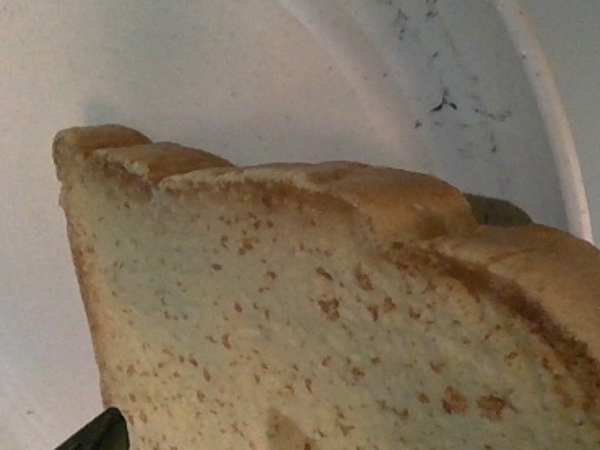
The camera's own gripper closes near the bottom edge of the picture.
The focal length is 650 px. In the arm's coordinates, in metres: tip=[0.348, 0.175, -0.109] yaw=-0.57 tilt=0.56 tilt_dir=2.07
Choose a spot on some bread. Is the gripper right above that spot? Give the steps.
Bread: pixel (373, 384)
Where the gripper would land: (393, 432)
Offset right in the picture ≈ -0.004 m
Offset up in the picture ≈ 0.007 m
Picture right, in the arm's axes = (cos(yaw), sin(yaw)) = (cos(-0.57), sin(-0.57)) = (0.842, -0.540)
Picture up, in the arm's axes = (-sin(yaw), cos(yaw)) = (0.540, 0.842)
Move = offset right * picture right + offset up * picture up = -0.004 * (0.842, -0.540) + 0.007 * (0.540, 0.842) = (0.000, 0.008) m
New position = tip + move = (0.348, 0.175) + (0.000, 0.008) = (0.348, 0.183) m
Length of the move = sqrt(0.000^2 + 0.008^2) = 0.008 m
Lined up (within 0.02 m)? 0.008 < 0.02, so yes
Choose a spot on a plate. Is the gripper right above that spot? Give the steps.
Plate: pixel (228, 57)
Where the gripper would land: (393, 432)
Offset right in the picture ≈ -0.059 m
Offset up in the picture ≈ 0.060 m
Picture right, in the arm's axes = (cos(yaw), sin(yaw)) = (cos(-0.57), sin(-0.57)) = (0.842, -0.540)
Picture up, in the arm's axes = (-sin(yaw), cos(yaw)) = (0.540, 0.842)
Move = offset right * picture right + offset up * picture up = -0.059 * (0.842, -0.540) + 0.060 * (0.540, 0.842) = (-0.017, 0.082) m
New position = tip + move = (0.348, 0.175) + (-0.017, 0.082) = (0.331, 0.257) m
Length of the move = sqrt((-0.017)^2 + 0.082^2) = 0.084 m
Lined up (within 0.02 m)? 0.084 >= 0.02, so no
